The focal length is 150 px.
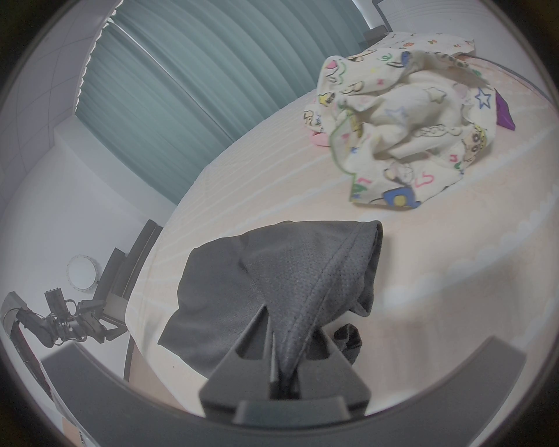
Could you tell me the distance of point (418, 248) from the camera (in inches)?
3.73

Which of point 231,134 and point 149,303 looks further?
point 231,134

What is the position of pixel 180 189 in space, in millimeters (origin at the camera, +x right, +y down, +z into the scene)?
(-1501, -527, 2011)

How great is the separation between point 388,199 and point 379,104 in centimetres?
9.0

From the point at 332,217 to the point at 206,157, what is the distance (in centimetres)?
190.5

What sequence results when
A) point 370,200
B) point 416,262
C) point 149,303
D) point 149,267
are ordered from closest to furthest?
1. point 416,262
2. point 370,200
3. point 149,303
4. point 149,267

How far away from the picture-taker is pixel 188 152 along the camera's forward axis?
5.111 feet

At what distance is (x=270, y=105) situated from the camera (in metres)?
1.190

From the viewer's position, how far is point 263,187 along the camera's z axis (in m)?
0.305

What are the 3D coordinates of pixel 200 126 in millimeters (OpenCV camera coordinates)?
(-846, -1046, 1326)

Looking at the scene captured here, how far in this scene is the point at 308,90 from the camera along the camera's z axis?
41.90 inches

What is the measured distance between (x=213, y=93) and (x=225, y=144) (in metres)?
0.555

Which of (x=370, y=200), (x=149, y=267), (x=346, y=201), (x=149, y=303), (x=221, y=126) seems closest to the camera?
(x=370, y=200)

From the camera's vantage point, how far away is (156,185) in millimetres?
1954

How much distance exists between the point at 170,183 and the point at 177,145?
27.34 inches

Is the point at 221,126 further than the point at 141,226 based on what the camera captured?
No

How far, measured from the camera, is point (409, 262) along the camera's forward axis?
0.310 feet

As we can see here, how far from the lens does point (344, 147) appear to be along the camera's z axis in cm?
11.4

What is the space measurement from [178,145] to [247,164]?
5.452 ft

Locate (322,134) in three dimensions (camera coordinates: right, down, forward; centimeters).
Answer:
(8.2, -17.2, 25.9)

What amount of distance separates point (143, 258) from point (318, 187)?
95.18 inches

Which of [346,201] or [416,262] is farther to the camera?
[346,201]

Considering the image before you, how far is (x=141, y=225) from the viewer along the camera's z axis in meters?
1.776
